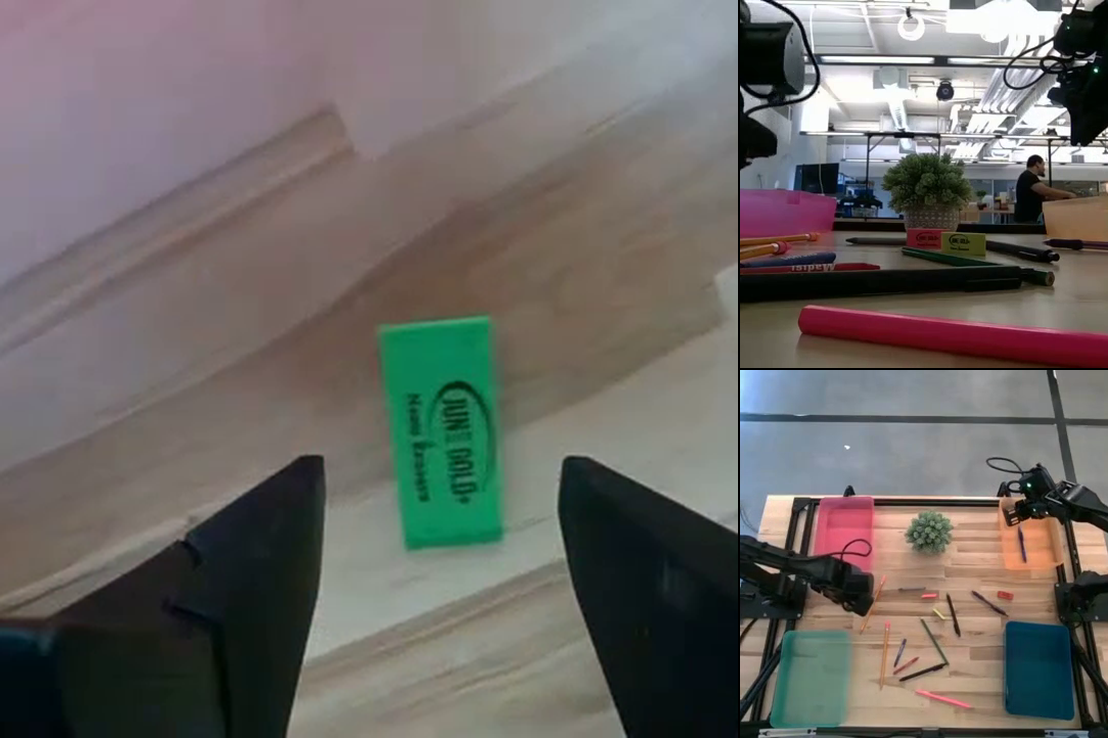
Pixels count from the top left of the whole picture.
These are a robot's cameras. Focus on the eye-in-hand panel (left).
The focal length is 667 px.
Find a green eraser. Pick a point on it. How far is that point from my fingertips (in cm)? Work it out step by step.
Where the fingertips would meet: at (455, 490), depth ≈ 11.0 cm
Green eraser: at (439, 429), depth ≈ 13.0 cm
Ahead = object depth - fingertip depth = 13.0 - 11.0 = 2.0 cm
Right of the fingertips ≈ -0.1 cm
Down from the fingertips ≈ -0.8 cm
Straight-line distance = √(ahead² + right² + down²) = √(2.0² + (-0.1)² + (-0.8)²) = 2.2 cm
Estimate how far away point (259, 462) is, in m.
0.135
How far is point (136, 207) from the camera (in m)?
0.118
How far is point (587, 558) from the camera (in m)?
0.093
